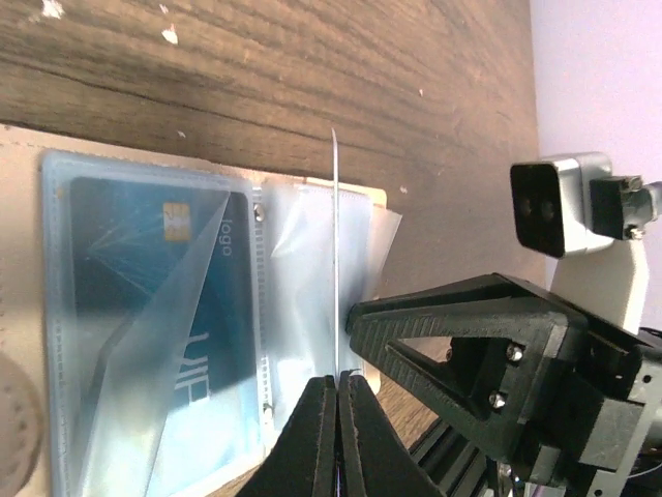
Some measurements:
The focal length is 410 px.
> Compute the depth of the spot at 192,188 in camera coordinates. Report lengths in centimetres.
Approximately 12.6 cm
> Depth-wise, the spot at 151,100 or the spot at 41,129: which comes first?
The spot at 41,129
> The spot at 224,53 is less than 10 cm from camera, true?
Nope
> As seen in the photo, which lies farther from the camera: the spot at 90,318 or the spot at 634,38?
The spot at 634,38
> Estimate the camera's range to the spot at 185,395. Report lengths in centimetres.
Approximately 12.0 cm
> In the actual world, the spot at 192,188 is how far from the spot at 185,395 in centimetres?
Approximately 6.3 cm
